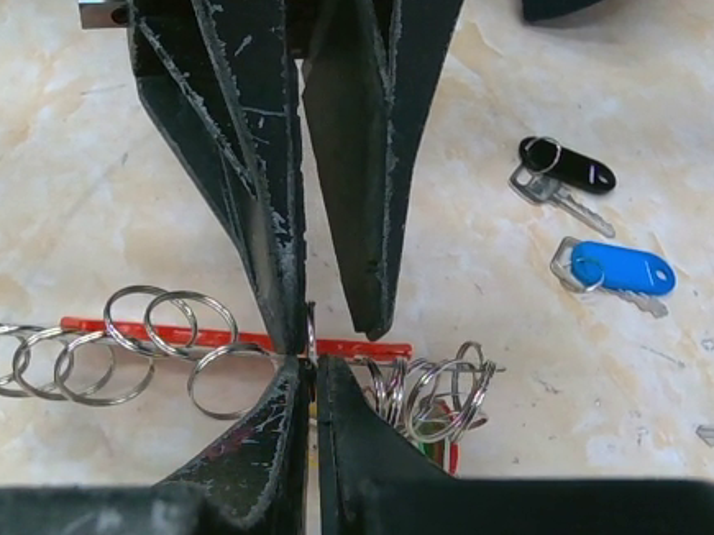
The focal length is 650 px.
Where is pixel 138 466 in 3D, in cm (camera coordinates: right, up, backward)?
(-7.1, -6.5, -20.5)

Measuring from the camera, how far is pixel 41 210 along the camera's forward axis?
247 mm

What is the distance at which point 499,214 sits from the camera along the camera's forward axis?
0.947 ft

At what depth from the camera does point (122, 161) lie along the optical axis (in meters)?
0.266

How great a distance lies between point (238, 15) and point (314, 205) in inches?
6.57

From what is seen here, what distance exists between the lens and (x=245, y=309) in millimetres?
241

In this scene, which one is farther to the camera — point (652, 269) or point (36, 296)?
point (652, 269)

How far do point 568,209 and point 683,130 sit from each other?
0.099m

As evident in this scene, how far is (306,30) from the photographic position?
0.153 m

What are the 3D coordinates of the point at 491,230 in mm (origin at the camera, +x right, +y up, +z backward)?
(58, 16, -283)

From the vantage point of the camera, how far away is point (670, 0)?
1.333ft

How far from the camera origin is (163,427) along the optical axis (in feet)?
0.698

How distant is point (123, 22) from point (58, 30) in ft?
0.575

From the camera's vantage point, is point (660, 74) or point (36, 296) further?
point (660, 74)

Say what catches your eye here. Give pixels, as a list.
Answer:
- keyring [386,396]

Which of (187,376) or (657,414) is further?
(657,414)

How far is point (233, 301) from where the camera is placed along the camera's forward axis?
243 mm

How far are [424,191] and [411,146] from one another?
157mm
